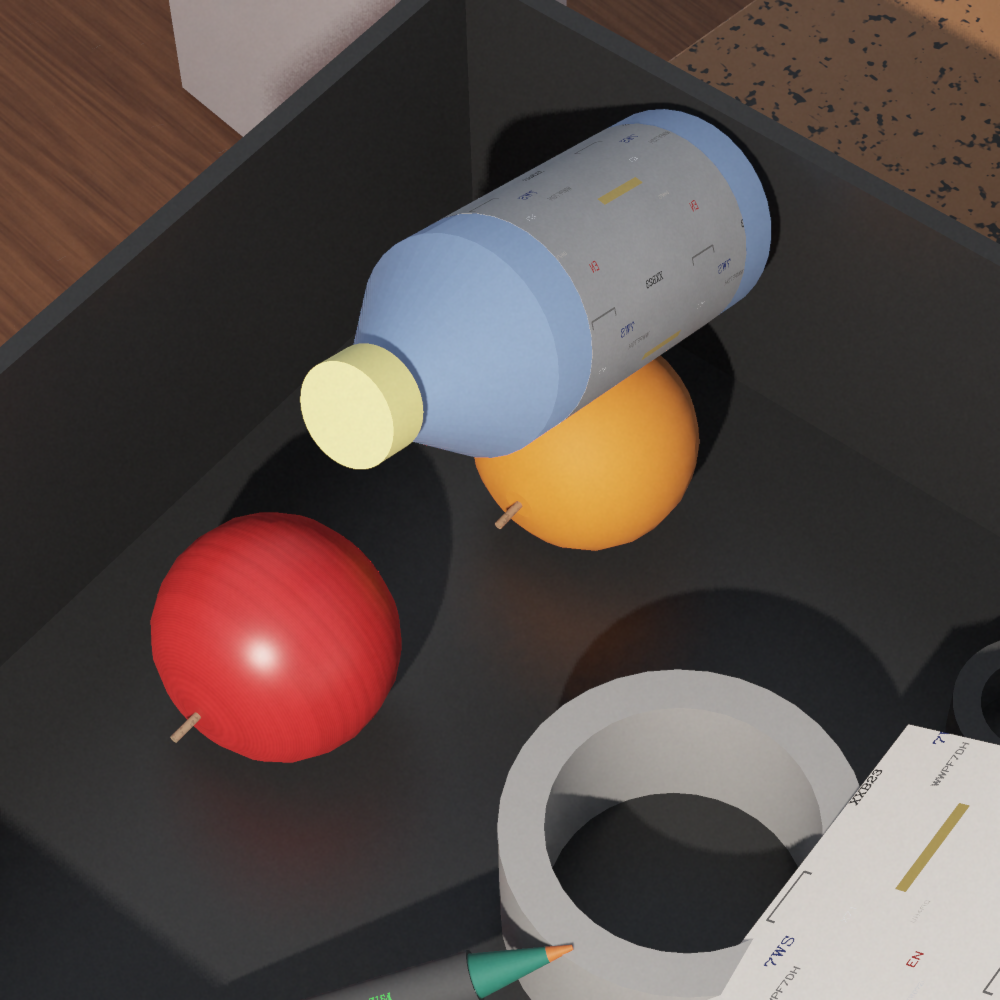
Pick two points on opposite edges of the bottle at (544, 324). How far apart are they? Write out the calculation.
Actual size ~ 6.3 cm
Edge pixels: (475, 200), (588, 402)
Size in the image = sqrt((588 - 475)**2 + (402 - 200)**2) = 231 px
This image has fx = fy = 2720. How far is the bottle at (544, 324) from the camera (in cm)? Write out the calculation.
Distance from the camera = focal length * actual size / size in the image = 2720 * 6.3 / 231 = 74.2 cm
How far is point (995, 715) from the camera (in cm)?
81.7
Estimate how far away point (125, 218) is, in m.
2.16
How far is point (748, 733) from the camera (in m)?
0.77
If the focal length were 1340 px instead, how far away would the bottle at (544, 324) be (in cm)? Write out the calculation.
Distance from the camera = focal length * actual size / size in the image = 1340 * 6.3 / 231 = 36.5 cm
